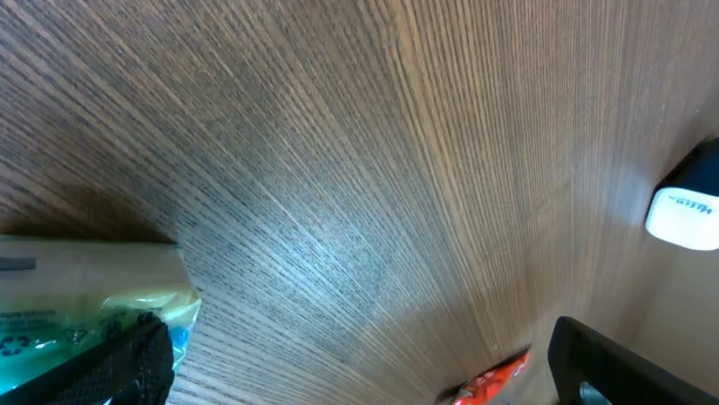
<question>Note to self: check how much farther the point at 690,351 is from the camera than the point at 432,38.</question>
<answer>~627 millimeters</answer>
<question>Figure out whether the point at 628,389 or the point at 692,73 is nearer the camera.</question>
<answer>The point at 628,389</answer>
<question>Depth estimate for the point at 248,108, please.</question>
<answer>~105 millimeters</answer>
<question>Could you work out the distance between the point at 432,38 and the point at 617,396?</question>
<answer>~112 millimeters</answer>
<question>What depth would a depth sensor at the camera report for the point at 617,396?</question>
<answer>~70 millimeters</answer>
